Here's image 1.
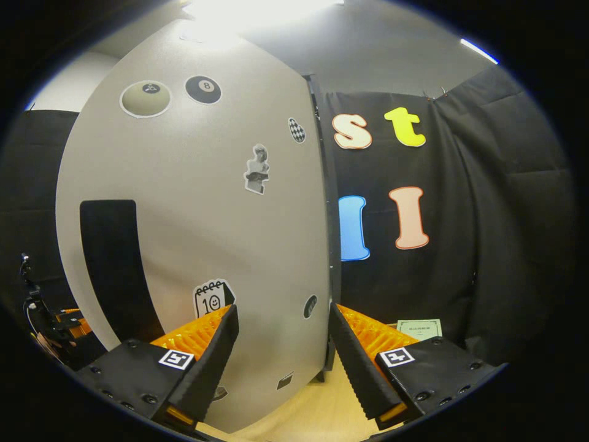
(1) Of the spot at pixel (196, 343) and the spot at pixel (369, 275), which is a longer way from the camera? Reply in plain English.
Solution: The spot at pixel (369, 275), it's more distant.
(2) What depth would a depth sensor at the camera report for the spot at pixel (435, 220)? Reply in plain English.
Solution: About 73.8 centimetres from the camera.
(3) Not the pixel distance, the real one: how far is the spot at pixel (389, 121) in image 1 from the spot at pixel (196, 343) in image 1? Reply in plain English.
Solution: About 114.9 centimetres.
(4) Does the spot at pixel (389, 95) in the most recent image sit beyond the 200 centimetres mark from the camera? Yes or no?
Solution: No
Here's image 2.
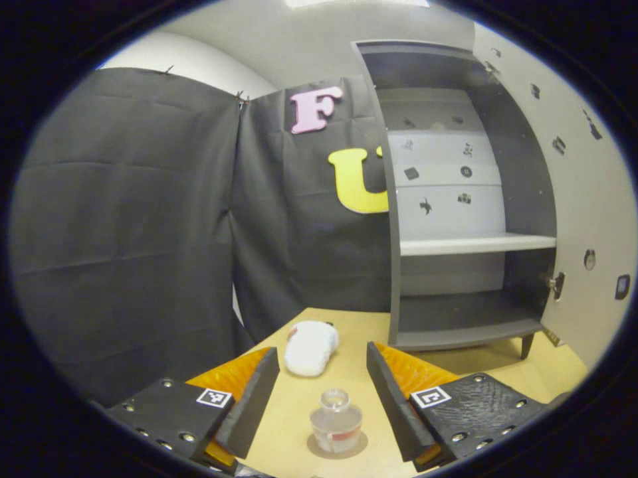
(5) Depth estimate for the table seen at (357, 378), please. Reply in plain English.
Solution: Close to 37.3 centimetres.
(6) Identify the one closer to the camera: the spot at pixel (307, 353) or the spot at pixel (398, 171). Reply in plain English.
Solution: The spot at pixel (307, 353) sits closer.
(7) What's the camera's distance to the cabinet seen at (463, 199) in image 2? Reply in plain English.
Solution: Maybe 50.1 centimetres.
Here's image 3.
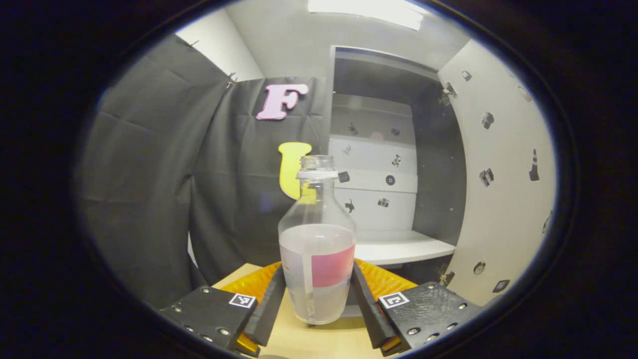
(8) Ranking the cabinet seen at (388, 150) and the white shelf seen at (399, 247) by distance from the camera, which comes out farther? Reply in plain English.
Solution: The cabinet is the farther one.
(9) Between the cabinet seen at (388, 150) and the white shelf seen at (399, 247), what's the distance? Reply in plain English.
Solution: approx 39.5 centimetres
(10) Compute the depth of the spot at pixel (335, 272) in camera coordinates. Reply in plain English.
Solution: I'd say 9.6 centimetres.
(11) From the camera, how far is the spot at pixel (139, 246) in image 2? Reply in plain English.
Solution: It's about 54.9 centimetres away.
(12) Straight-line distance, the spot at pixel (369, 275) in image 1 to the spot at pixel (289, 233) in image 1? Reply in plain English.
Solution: Estimated: 68.1 centimetres.
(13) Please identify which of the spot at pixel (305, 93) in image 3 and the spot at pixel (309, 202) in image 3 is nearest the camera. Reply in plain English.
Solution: the spot at pixel (309, 202) in image 3
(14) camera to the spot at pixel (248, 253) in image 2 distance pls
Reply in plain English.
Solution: Somewhere near 93.1 centimetres.
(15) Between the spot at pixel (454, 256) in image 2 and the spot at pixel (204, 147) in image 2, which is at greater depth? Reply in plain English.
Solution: That's the spot at pixel (204, 147) in image 2.
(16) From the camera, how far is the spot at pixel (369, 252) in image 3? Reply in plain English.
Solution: The spot at pixel (369, 252) in image 3 sits about 30.6 centimetres away.
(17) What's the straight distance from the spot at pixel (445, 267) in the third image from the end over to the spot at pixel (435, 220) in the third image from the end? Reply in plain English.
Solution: Just about 25.8 centimetres.
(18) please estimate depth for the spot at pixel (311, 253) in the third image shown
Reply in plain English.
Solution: Approximately 9.2 centimetres.
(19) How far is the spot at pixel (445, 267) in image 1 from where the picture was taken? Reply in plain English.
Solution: Somewhere near 69.6 centimetres.
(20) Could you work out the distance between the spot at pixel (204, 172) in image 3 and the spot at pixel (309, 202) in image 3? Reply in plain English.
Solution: Close to 84.7 centimetres.
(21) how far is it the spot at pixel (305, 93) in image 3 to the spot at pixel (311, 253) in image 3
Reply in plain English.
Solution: Estimated: 100.1 centimetres.
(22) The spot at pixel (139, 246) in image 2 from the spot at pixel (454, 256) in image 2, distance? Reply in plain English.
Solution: Just about 99.5 centimetres.
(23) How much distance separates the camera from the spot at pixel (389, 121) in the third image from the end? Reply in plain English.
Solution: Its depth is about 82.8 centimetres.
